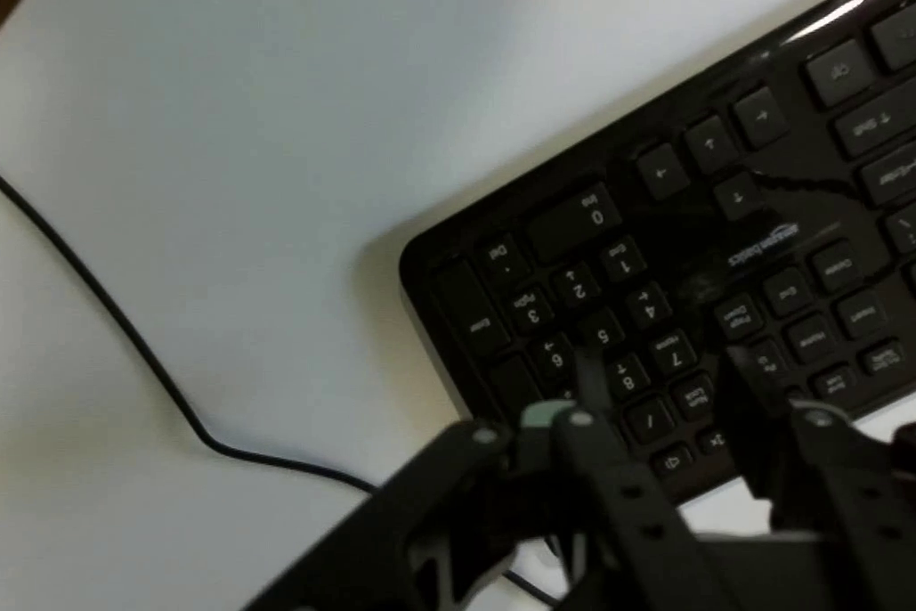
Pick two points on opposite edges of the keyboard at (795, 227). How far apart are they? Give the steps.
Real size ~ 13.5 cm
Opposite edges: (715, 64), (882, 405)
Size in pixels = sqrt((882 - 715)**2 + (405 - 64)**2) = 380 px
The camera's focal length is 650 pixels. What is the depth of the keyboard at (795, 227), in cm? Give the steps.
Distance from the camera = focal length * real size / size in pixels = 650 * 13.5 / 380 = 23.1 cm
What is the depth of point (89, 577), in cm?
29.4
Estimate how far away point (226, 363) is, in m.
0.270
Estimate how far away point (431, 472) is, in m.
0.108
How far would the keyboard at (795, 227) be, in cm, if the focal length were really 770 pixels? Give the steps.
Distance from the camera = focal length * real size / size in pixels = 770 * 13.5 / 380 = 27.4 cm
